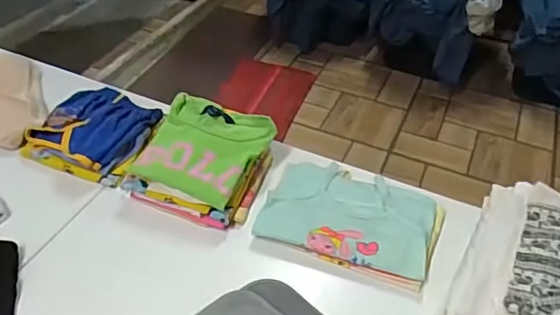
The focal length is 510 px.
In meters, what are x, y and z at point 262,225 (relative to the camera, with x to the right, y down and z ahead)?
(-0.026, 0.098, 0.740)

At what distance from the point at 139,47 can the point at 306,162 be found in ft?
6.37

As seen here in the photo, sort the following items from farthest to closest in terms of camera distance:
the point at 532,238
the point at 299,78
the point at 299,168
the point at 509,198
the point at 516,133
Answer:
the point at 299,78, the point at 516,133, the point at 299,168, the point at 509,198, the point at 532,238

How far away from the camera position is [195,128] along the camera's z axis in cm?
80.3

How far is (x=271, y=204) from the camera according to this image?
0.75 metres

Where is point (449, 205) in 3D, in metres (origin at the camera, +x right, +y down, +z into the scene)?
(0.267, 0.075, 0.798)

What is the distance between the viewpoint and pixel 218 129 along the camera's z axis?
2.593 feet

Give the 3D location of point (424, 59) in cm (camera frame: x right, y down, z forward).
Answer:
(64.3, -43.4, 225.2)

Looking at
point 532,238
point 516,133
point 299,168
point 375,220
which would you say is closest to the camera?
point 532,238

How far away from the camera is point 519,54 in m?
2.16

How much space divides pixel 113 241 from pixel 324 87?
1.70 metres

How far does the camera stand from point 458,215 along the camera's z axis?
79.3 centimetres

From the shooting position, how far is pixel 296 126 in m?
2.08

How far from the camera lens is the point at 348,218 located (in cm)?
73.5

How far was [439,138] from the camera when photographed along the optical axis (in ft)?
6.80

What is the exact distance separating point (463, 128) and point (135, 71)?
4.853ft

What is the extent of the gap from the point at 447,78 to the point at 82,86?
157.6 centimetres

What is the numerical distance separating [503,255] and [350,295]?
202 mm

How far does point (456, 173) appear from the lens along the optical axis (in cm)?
193.8

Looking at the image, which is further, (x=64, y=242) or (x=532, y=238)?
(x=64, y=242)

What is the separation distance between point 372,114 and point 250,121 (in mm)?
1439

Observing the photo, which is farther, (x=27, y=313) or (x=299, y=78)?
(x=299, y=78)

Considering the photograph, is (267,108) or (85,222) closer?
(85,222)
